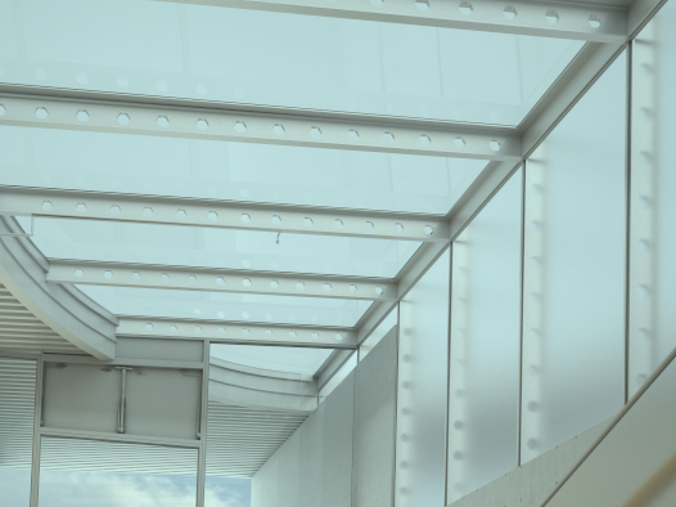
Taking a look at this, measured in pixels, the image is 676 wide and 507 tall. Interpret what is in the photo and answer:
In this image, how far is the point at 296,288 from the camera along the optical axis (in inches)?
498

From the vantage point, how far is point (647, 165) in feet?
25.3

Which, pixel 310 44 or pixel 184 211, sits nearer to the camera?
pixel 310 44

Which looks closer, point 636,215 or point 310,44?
point 636,215

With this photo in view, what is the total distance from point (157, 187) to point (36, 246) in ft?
6.25

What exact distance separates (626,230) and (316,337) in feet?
24.5

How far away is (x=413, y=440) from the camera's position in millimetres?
11618

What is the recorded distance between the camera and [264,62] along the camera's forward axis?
877 centimetres

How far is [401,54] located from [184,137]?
175 centimetres

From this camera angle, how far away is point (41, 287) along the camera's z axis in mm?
11844

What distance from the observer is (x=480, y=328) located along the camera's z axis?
10197 millimetres

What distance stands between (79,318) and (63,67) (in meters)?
4.64

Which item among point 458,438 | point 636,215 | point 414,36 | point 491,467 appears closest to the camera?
point 636,215

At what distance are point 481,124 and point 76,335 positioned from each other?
536 centimetres

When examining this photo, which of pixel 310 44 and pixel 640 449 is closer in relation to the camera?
pixel 640 449

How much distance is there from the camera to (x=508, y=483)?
8864mm

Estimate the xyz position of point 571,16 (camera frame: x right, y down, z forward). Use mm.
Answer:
(1527, -1452, 8251)

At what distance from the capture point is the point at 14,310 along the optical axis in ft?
39.3

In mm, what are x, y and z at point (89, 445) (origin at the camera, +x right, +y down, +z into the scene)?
(-2983, 2179, 13106)

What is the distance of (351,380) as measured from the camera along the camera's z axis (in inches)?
561

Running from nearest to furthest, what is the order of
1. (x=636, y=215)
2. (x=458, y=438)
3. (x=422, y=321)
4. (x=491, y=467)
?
(x=636, y=215)
(x=491, y=467)
(x=458, y=438)
(x=422, y=321)

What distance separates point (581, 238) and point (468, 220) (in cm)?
256

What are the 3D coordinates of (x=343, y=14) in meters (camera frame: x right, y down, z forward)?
(0.03, -1.41, 7.84)
